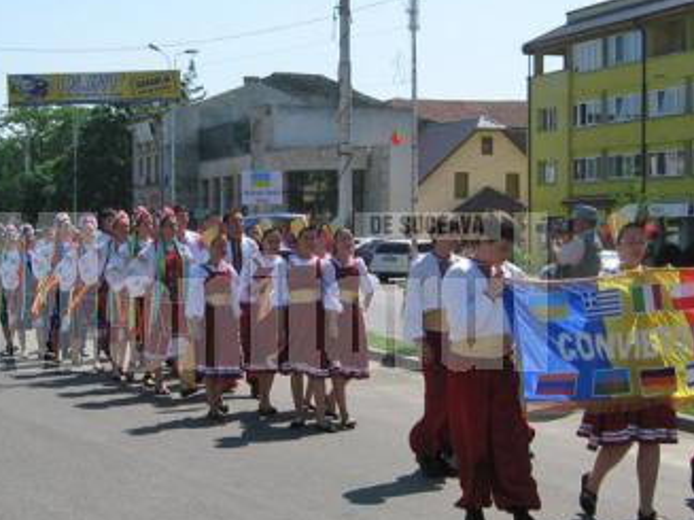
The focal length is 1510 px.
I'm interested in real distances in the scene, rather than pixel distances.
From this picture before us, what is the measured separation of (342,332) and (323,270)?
2.18ft

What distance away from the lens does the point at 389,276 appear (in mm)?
52180

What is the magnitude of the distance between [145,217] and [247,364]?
2.96 metres

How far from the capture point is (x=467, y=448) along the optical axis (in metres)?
8.39

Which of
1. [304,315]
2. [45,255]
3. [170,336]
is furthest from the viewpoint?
[45,255]

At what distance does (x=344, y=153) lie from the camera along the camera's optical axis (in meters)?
27.9

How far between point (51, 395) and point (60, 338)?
3640 mm

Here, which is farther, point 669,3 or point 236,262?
point 669,3

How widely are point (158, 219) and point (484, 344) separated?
27.4 feet

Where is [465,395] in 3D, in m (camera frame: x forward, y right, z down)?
(8.42, 0.66, 0.76)

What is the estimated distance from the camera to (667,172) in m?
61.7

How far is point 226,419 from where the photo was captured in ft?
45.2

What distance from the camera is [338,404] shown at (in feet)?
43.5

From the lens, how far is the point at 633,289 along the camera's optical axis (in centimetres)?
983

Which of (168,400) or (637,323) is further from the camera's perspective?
(168,400)

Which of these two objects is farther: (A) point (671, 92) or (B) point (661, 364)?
(A) point (671, 92)

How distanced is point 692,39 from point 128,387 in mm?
47414

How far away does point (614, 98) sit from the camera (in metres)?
64.5

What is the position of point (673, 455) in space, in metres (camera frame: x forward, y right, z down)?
(12.11, 2.59, 1.55)

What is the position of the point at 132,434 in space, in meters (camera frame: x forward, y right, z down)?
(12.74, -1.82, 1.48)

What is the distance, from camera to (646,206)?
54918mm

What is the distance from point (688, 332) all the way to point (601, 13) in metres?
57.1

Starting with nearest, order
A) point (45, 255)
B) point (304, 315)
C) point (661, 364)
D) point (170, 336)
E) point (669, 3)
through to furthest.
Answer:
point (661, 364) → point (304, 315) → point (170, 336) → point (45, 255) → point (669, 3)
